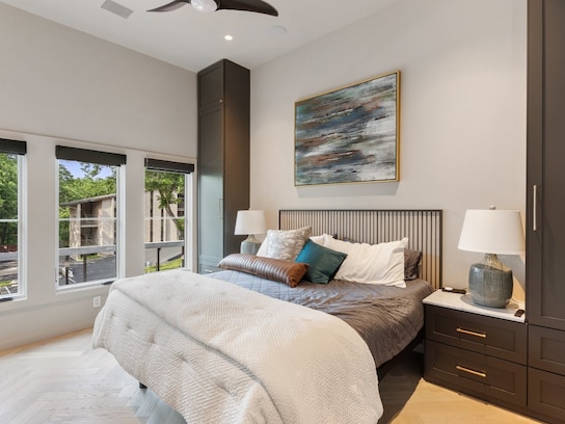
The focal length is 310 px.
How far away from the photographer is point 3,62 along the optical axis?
2915mm

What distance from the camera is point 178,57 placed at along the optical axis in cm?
397

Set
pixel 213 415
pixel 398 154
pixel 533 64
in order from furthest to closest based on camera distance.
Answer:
pixel 398 154
pixel 533 64
pixel 213 415

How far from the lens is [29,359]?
8.87 feet

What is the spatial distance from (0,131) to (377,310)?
359 centimetres

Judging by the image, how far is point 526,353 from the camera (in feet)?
6.02

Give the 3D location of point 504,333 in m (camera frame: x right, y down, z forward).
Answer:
(1.41, 0.77, 1.91)

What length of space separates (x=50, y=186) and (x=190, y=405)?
2.89 metres

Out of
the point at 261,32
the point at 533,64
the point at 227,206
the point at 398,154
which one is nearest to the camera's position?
the point at 533,64

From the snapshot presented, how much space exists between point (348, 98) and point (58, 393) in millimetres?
3460

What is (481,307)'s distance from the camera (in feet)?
6.73

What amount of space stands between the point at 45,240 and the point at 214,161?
79.4 inches

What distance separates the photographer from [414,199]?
110 inches

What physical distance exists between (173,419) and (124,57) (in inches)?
149

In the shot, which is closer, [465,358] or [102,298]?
[465,358]

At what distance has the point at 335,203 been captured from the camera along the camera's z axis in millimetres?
3358

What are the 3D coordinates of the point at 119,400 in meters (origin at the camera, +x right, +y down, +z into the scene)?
(-1.10, 1.27, 2.10)

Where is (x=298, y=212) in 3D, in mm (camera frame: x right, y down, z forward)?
(198, 7, 3688)

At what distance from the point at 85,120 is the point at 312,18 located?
8.66 ft

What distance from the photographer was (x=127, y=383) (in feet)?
7.54

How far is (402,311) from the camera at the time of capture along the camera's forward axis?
200cm

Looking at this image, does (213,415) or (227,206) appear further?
(227,206)
